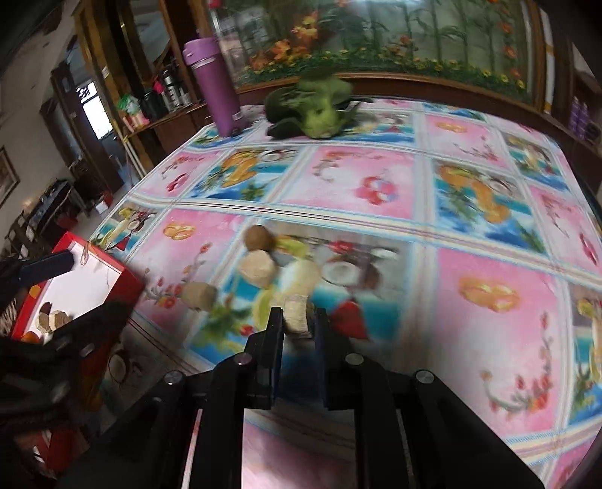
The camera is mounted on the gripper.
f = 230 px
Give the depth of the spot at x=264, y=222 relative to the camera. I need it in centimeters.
20.2
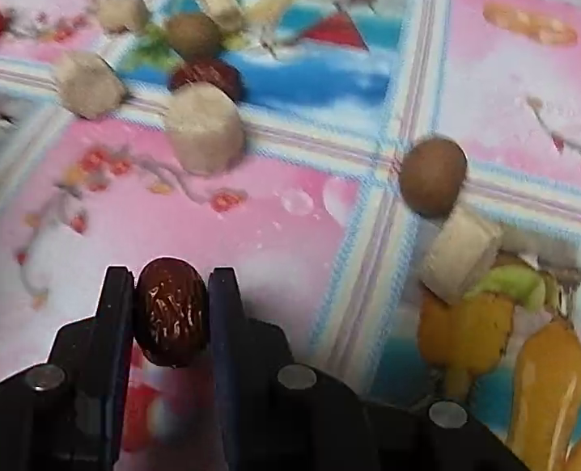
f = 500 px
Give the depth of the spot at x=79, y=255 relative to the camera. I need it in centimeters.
15.9
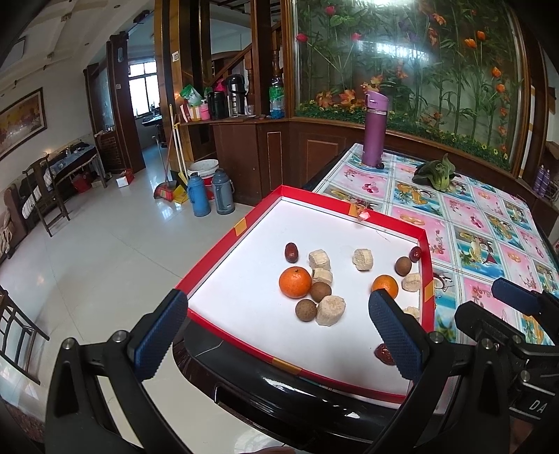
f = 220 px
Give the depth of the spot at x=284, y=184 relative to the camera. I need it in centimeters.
170.2
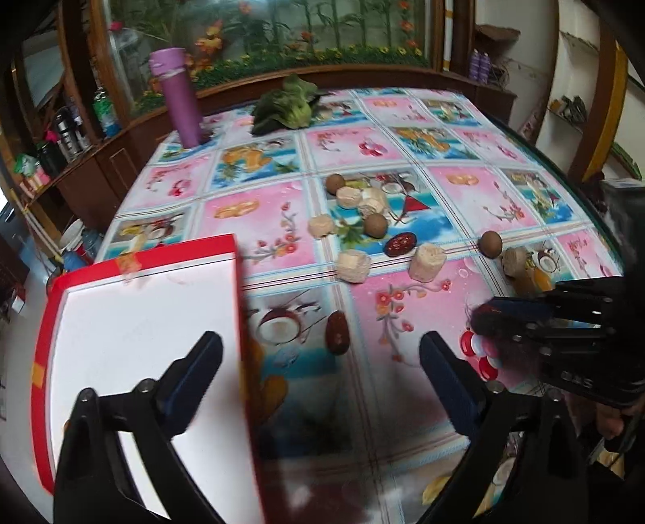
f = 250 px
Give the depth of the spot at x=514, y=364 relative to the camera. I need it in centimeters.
13.7
